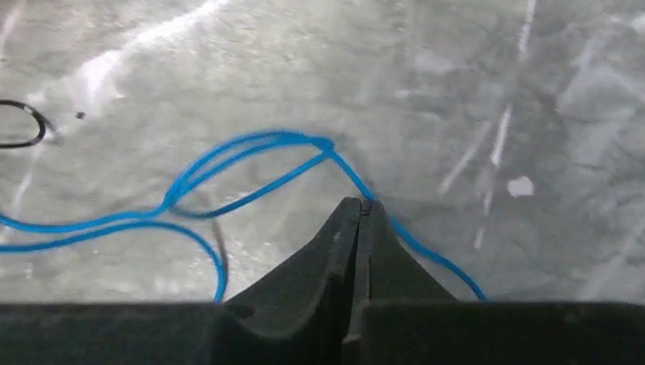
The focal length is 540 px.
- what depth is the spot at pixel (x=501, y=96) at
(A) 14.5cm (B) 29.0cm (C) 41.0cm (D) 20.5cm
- A
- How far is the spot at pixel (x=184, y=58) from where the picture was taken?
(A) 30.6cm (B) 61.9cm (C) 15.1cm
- C
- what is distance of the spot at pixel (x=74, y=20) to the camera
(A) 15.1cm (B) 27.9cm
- A
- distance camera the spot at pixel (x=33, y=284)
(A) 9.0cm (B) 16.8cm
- B
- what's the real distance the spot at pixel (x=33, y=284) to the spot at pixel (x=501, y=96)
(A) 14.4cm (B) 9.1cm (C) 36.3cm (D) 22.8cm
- A
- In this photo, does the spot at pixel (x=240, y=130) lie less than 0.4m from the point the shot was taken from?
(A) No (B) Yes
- B
